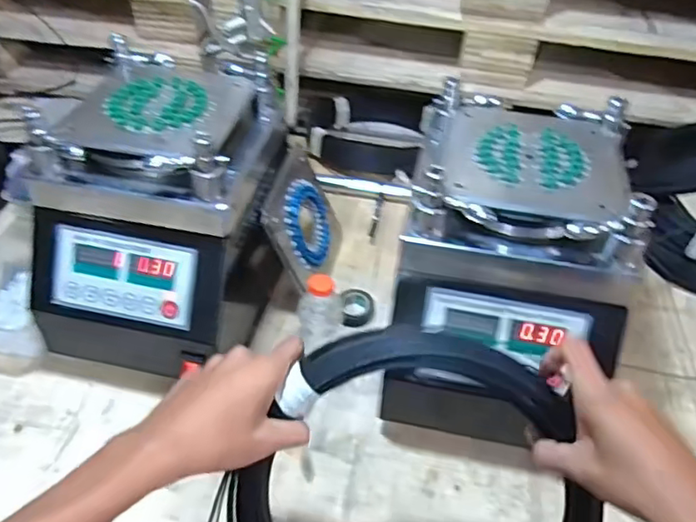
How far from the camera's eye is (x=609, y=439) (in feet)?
1.348

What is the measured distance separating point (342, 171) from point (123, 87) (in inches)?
17.97

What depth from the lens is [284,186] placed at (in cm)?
77.2

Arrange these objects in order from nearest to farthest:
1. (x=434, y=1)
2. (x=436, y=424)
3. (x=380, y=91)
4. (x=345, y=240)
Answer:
(x=436, y=424)
(x=345, y=240)
(x=434, y=1)
(x=380, y=91)

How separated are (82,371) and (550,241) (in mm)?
564

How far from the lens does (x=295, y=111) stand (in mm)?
1096

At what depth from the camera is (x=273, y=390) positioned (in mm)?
458

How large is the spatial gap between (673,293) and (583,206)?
0.396 meters

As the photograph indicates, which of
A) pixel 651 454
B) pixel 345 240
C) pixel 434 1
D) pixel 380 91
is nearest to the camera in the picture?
pixel 651 454

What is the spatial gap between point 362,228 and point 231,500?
0.513 m

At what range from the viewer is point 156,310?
643 millimetres

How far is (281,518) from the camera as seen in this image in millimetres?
606

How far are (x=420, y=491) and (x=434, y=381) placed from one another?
125 mm

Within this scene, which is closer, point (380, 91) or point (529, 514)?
point (529, 514)

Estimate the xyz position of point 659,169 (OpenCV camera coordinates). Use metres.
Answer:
(0.444, -0.130, 0.851)

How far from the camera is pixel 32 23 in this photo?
4.016ft

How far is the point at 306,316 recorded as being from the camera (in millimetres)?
677

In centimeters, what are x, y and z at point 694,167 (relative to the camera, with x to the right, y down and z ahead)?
(48.1, -12.9, 82.8)

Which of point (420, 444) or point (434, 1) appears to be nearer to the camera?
point (420, 444)

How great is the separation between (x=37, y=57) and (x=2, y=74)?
0.133 m

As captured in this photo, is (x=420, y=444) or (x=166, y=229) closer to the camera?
(x=166, y=229)

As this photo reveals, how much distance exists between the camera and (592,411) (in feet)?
1.385

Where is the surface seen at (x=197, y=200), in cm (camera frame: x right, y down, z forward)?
(-14.9, -6.0, 59.8)
